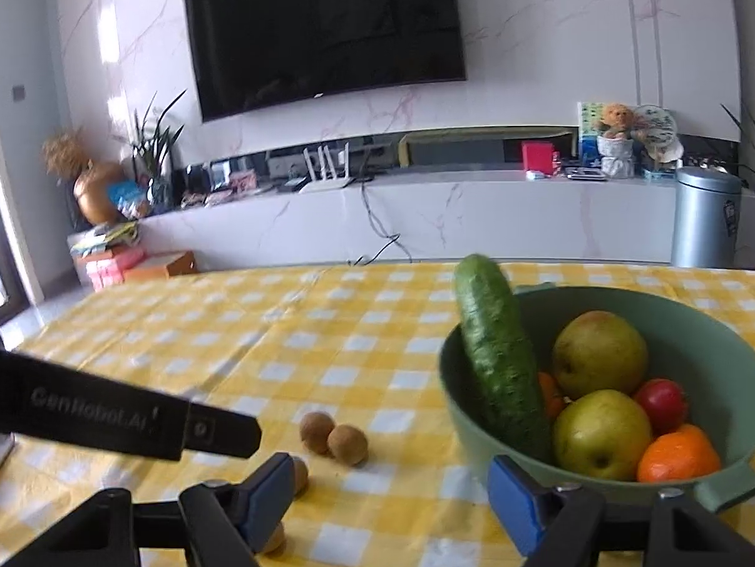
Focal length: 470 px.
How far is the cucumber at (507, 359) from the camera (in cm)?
26.4
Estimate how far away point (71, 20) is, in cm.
174.5
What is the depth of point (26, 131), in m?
1.91
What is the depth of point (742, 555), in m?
0.06
